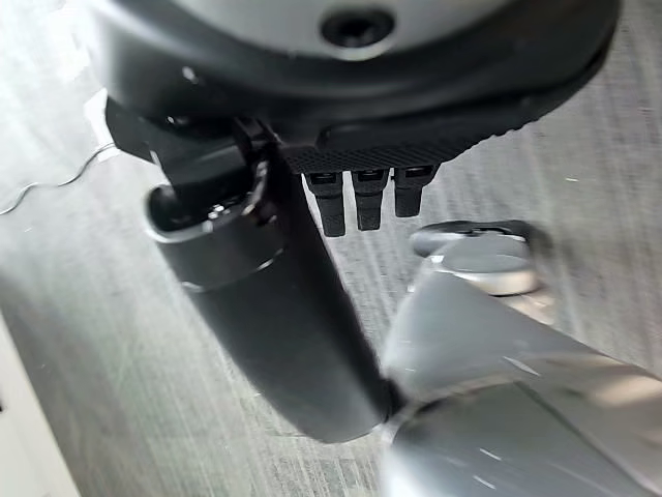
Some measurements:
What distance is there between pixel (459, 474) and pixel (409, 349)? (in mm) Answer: 73
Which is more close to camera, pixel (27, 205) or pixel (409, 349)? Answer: pixel (409, 349)
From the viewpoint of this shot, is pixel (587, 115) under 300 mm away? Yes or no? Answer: no
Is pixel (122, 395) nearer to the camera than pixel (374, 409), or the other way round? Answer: pixel (374, 409)
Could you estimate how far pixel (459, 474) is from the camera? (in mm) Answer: 108
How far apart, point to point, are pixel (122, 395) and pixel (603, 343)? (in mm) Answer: 1343
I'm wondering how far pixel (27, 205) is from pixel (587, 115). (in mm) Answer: 1477
